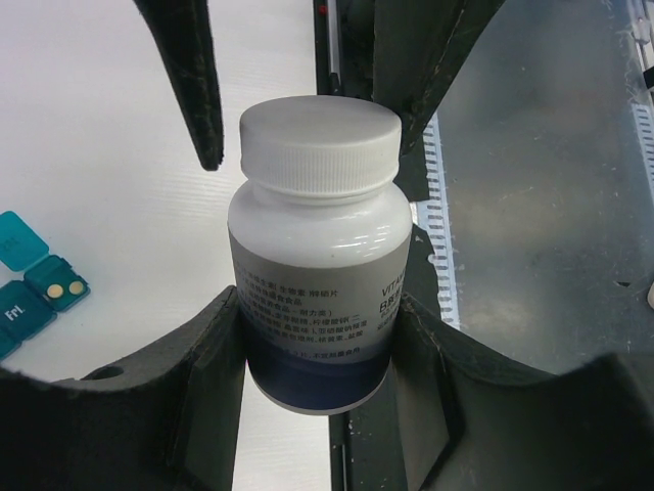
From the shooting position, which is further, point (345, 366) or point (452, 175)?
point (452, 175)

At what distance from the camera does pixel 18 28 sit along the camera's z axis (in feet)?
1.13

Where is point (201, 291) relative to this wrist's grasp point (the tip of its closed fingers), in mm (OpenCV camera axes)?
(-105, 19, 197)

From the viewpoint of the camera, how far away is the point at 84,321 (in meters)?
0.31

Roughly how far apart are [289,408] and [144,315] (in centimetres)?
24.7

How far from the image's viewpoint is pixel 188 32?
0.07m

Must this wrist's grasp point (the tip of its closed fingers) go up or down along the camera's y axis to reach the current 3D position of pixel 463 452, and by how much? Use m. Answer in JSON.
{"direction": "down", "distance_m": 0.017}

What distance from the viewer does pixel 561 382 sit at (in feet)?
0.14

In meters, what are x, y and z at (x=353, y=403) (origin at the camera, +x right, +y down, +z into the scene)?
(0.008, 0.048, 0.123)

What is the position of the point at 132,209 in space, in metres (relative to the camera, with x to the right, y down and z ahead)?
(-0.168, -0.033, 0.342)

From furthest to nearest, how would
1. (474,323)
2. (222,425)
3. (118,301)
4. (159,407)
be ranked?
(474,323), (118,301), (222,425), (159,407)

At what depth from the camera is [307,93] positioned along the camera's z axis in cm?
42.1

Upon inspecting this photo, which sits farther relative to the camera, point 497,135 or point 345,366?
point 497,135

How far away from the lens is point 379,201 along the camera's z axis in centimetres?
9.5

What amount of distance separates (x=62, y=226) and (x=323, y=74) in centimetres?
29.4

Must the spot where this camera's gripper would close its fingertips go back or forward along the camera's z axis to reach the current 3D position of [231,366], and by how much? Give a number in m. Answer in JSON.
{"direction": "back", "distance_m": 0.035}

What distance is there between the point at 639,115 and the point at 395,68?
2.200ft

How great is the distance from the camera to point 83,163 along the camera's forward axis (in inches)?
13.31

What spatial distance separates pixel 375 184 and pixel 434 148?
39.3cm

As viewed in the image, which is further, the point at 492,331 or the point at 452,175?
the point at 452,175

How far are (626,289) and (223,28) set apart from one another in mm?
565

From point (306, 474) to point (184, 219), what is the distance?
244mm

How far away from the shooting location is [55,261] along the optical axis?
29.9cm

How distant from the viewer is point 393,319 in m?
0.12

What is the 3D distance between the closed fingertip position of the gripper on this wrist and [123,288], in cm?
24.2

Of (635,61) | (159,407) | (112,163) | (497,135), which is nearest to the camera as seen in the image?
(159,407)

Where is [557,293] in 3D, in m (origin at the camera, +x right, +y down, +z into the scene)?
(0.267, 0.053, 0.464)
